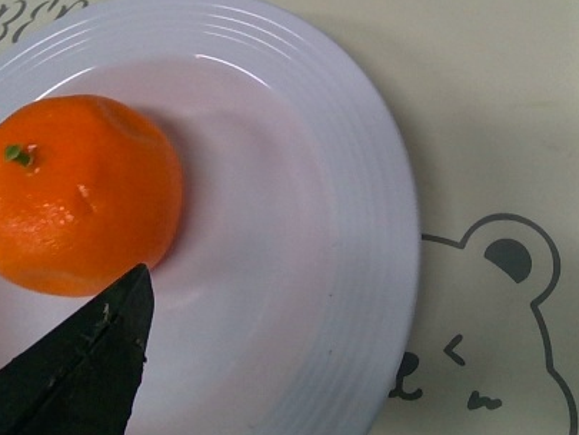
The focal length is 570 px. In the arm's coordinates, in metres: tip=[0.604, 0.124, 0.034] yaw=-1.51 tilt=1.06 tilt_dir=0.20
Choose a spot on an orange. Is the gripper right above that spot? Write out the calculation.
Orange: pixel (79, 203)
Spot straight below the gripper: (419, 376)
Error right in the image ≈ -0.101 m
Error up in the image ≈ 0.044 m
Image right, in the arm's axes = (cos(yaw), sin(yaw)) = (cos(-1.51), sin(-1.51)) = (0.061, -0.998)
Image up, in the arm's axes = (-sin(yaw), cos(yaw)) = (0.998, 0.061)
Move = error right × image right + error up × image up = -0.101 × (0.061, -0.998) + 0.044 × (0.998, 0.061) = (0.038, 0.103) m
Target = tip + move = (0.604, 0.124) + (0.038, 0.103) = (0.642, 0.227) m
Length of the move = √(0.038² + 0.103²) = 0.110 m
Lined up (within 0.02 m)? 0.110 ≥ 0.02, so no
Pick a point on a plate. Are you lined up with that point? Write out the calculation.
Plate: pixel (286, 282)
Spot straight below the gripper: (419, 376)
Error right in the image ≈ -0.048 m
Error up in the image ≈ 0.034 m
Image right, in the arm's axes = (cos(yaw), sin(yaw)) = (cos(-1.51), sin(-1.51)) = (0.061, -0.998)
Image up, in the arm's axes = (-sin(yaw), cos(yaw)) = (0.998, 0.061)
Move = error right × image right + error up × image up = -0.048 × (0.061, -0.998) + 0.034 × (0.998, 0.061) = (0.031, 0.050) m
Target = tip + move = (0.604, 0.124) + (0.031, 0.050) = (0.635, 0.174) m
Length of the move = √(0.031² + 0.050²) = 0.059 m
Lined up (within 0.02 m)? 0.059 ≥ 0.02, so no
